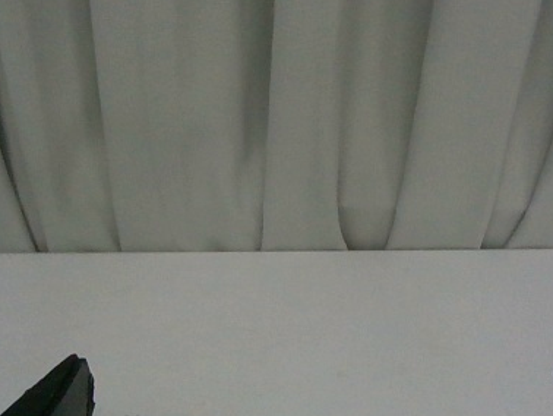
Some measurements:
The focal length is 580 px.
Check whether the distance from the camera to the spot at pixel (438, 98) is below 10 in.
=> no
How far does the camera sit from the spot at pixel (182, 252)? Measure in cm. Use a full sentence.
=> Relative to the camera, the spot at pixel (182, 252) sits at a depth of 59.5 cm.
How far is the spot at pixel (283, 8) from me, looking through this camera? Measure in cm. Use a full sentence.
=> The camera sees the spot at pixel (283, 8) at a depth of 44.2 cm.
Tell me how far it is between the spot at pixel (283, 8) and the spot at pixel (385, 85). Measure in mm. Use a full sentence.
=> The straight-line distance between the spot at pixel (283, 8) and the spot at pixel (385, 85) is 115 mm.
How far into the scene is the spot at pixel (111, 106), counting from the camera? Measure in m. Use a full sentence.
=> The depth of the spot at pixel (111, 106) is 0.487 m.
